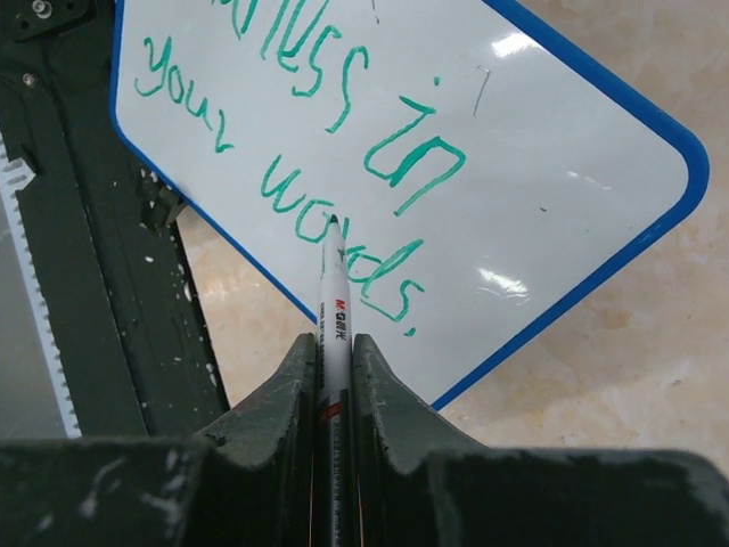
direct distance the white marker at column 334, row 296–the spot at pixel column 597, row 218:
114 mm.
the white marker at column 334, row 296 depth (from camera):
145 mm.
the spot at pixel column 74, row 150 range from camera:
373 mm.
